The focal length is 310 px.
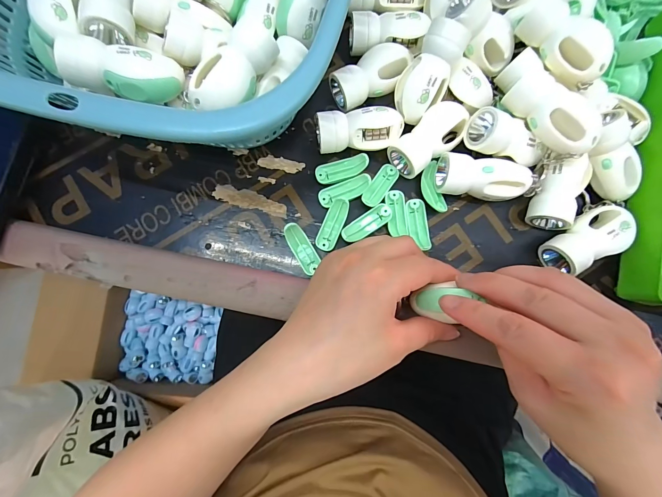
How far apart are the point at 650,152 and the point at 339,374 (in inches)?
10.99

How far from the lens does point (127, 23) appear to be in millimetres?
201

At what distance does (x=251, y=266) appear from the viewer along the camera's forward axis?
0.238 metres

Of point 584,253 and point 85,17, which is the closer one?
point 85,17

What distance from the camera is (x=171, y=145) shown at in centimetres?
24.9

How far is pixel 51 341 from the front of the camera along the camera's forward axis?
2.191ft

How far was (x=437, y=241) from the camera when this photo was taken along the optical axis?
245 mm

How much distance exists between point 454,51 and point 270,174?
16.0cm

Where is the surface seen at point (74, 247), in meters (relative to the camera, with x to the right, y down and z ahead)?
(-0.185, -0.001, 0.224)

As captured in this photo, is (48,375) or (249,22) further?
(48,375)

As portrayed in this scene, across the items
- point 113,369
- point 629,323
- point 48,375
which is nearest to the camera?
point 629,323

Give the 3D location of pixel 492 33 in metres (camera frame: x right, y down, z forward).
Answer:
(0.118, -0.158, 0.228)

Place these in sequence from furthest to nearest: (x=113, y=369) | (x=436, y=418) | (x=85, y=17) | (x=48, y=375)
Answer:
(x=113, y=369)
(x=48, y=375)
(x=436, y=418)
(x=85, y=17)

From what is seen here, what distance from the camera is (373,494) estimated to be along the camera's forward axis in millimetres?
247

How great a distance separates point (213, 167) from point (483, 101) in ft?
0.707

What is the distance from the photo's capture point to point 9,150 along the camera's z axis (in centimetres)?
22.3

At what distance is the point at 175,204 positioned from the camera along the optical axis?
242 millimetres

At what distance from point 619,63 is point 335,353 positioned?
12.18 inches

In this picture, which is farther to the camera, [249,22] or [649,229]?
[649,229]

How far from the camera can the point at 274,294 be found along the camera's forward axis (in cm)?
22.6

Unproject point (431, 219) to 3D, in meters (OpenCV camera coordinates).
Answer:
(0.080, -0.023, 0.247)

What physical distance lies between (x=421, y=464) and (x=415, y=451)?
0.41 inches

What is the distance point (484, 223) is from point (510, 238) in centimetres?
2.3
